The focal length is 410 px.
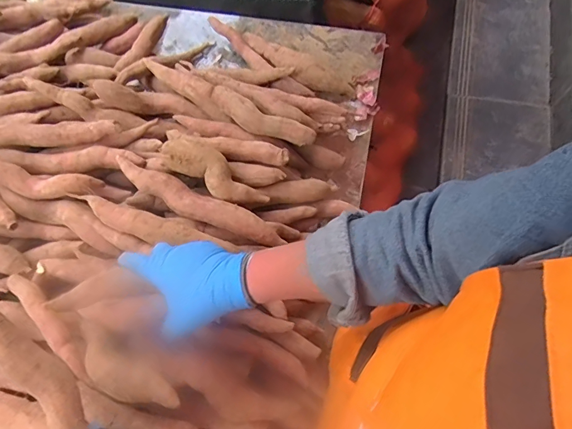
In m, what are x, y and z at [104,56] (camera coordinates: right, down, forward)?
(-0.320, -0.279, 0.717)

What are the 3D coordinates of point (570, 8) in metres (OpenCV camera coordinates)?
(0.962, -0.696, 1.375)

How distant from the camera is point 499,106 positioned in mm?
1482

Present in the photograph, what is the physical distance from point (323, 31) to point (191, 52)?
0.254 m

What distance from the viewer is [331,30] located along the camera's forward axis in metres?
0.780

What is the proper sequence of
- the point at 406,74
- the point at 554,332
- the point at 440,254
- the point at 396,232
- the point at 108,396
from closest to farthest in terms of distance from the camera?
1. the point at 554,332
2. the point at 440,254
3. the point at 396,232
4. the point at 108,396
5. the point at 406,74

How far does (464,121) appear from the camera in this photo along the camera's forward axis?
4.766 feet

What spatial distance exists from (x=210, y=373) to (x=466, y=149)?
126.5cm

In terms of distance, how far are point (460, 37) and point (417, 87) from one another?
0.278 m

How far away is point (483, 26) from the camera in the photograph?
5.122 feet

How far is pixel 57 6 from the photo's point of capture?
73.7cm

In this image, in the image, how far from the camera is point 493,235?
0.260 meters

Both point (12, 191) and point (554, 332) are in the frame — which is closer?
point (554, 332)

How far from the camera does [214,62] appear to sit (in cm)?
77.3

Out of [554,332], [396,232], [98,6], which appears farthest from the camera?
[98,6]

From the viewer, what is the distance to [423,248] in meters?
0.336

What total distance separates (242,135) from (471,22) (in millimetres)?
1372

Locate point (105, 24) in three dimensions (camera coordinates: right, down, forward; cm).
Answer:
(-32.8, -34.5, 73.7)

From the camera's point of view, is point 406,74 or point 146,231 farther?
point 406,74

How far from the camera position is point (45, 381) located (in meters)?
0.347

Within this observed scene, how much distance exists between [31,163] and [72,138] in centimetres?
6.9

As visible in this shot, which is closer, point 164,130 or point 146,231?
point 146,231

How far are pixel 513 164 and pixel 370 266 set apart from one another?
51.02 inches
